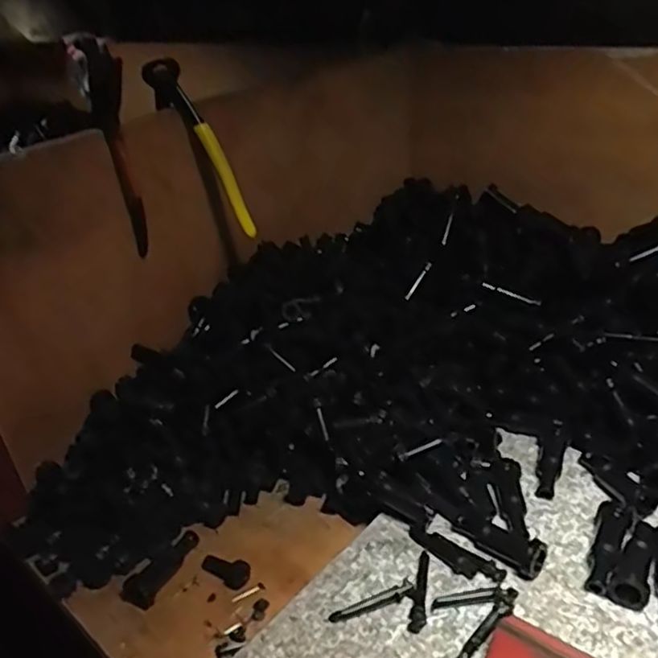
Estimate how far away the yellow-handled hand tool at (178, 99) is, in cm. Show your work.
Edge pixels: (156, 59), (250, 238)
Physical span across the view ≈ 17.4 cm
Span in pixels = √((250 - 156)² + (238 - 59)²) = 202 px
Focal length ≈ 640 px
Distance from the camera = focal length · physical span / span in pixels = 640 · 17.4 / 202 = 55.1 cm
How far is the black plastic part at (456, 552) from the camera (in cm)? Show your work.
Edge pixels: (409, 534), (502, 581)
Physical span across the view ≈ 7.4 cm
Span in pixels = √((502 - 409)² + (581 - 534)²) = 104 px
Distance from the camera = focal length · physical span / span in pixels = 640 · 7.4 / 104 = 45.5 cm
